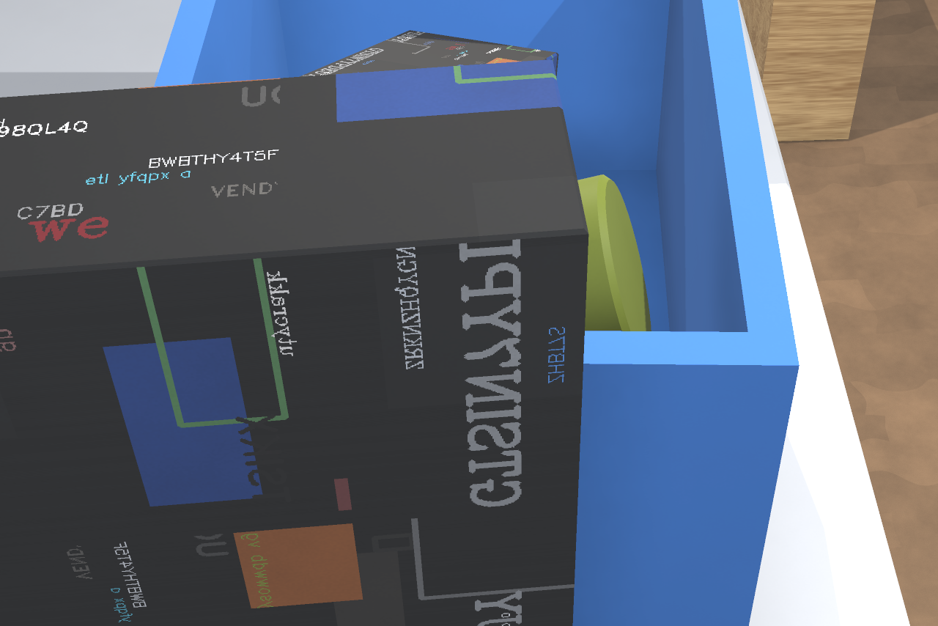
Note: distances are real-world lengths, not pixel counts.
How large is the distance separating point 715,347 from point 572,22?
0.294 metres

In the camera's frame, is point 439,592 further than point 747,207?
No

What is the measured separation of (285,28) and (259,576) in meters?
0.379

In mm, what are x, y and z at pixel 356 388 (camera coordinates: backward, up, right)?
(-293, -15, -23)

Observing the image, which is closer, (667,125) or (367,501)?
(367,501)

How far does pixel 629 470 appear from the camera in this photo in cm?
42.3

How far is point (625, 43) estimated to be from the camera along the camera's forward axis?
2.165ft

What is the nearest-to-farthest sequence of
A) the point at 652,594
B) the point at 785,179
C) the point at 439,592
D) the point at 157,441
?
the point at 157,441 < the point at 439,592 < the point at 652,594 < the point at 785,179

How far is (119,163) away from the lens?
28.6cm

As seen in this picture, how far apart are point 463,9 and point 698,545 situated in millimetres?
300

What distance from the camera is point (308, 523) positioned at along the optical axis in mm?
323

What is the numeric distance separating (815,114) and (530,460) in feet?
5.604

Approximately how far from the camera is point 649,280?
65.6cm

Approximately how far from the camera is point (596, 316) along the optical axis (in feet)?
1.371

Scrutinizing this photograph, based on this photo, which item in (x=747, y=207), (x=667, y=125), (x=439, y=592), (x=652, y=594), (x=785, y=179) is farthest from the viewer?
(x=785, y=179)

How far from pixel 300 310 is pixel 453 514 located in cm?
7.2

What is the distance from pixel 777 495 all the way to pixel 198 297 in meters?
0.354

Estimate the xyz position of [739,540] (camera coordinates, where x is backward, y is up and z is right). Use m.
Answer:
(-0.445, -0.070, 0.083)

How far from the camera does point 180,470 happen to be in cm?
30.6

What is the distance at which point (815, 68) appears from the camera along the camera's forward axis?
1881mm

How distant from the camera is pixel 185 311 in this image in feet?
0.899

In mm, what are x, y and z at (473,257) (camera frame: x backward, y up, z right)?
(-270, 10, 1)

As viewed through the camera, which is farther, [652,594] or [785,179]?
[785,179]
